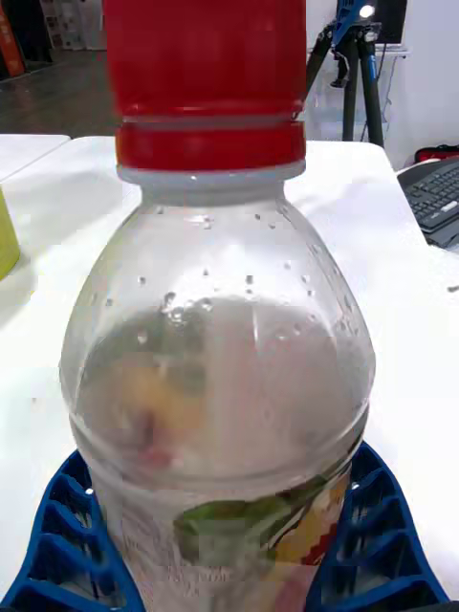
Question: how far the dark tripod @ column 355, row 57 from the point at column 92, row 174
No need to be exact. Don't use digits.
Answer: eighty-nine centimetres

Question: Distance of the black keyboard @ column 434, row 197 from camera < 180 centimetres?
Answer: yes

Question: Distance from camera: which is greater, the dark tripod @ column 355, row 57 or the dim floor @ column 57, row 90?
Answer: the dim floor

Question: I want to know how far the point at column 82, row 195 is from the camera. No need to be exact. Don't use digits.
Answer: fifty-three centimetres

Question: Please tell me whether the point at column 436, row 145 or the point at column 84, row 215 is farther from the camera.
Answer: the point at column 436, row 145

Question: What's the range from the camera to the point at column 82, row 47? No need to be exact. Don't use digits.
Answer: five hundred sixteen centimetres

